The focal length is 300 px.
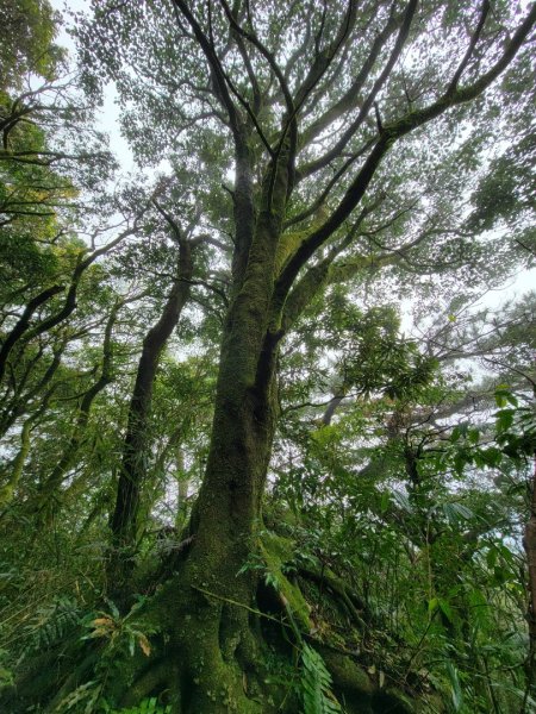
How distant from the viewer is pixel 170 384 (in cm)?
467

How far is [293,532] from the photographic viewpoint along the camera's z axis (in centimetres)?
215

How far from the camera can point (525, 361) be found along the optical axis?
22.6ft

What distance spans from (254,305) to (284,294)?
44cm

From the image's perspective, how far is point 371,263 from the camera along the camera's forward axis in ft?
16.1

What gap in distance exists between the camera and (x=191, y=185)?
634 cm

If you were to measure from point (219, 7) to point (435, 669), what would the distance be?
26.9ft

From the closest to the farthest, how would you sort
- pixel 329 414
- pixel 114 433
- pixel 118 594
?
1. pixel 118 594
2. pixel 114 433
3. pixel 329 414

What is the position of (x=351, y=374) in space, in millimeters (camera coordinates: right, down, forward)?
(946, 195, 3412)

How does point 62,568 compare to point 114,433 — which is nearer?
point 62,568

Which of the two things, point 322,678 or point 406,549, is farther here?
point 406,549

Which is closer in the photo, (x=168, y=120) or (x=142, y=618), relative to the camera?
(x=142, y=618)

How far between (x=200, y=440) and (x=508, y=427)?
380 cm

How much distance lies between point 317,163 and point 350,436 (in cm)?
478

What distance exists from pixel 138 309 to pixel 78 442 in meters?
3.57

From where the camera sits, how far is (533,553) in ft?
2.92

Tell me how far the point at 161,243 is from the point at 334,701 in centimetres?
548

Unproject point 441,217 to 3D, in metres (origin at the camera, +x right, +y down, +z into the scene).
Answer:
(3.28, -2.65, 5.73)

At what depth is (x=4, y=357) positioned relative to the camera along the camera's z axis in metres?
2.59

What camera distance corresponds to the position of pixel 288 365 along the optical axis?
491 cm

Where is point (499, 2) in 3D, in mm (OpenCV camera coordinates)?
(3309, -5061, 4324)

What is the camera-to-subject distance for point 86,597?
205 centimetres

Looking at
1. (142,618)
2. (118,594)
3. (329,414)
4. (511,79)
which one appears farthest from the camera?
(329,414)
